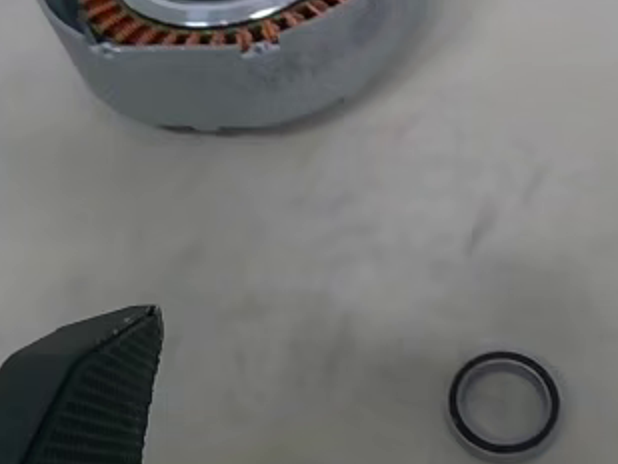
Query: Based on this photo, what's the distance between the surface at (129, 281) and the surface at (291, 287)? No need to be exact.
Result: 3 cm
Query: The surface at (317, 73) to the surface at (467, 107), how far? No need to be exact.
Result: 4 cm
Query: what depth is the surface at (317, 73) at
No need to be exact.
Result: 17 cm
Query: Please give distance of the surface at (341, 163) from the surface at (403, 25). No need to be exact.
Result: 4 cm
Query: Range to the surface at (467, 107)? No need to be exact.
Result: 18 cm
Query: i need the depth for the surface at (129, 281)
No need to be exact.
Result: 17 cm
